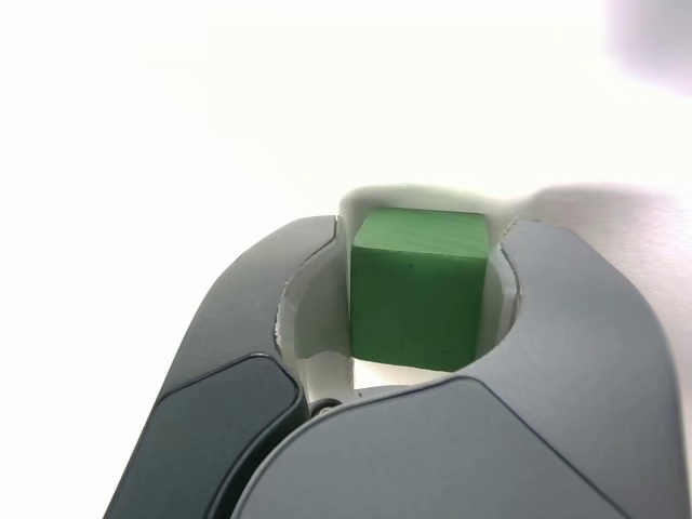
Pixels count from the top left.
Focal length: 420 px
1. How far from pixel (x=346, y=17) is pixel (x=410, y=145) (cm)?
3.9cm.
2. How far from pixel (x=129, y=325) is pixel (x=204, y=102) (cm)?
11.5cm.
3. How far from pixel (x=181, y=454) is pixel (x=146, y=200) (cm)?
12.5cm.
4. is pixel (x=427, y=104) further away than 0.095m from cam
Yes.
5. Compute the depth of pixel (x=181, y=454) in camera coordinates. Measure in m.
0.061m.
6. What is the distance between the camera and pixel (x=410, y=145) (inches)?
5.0in.
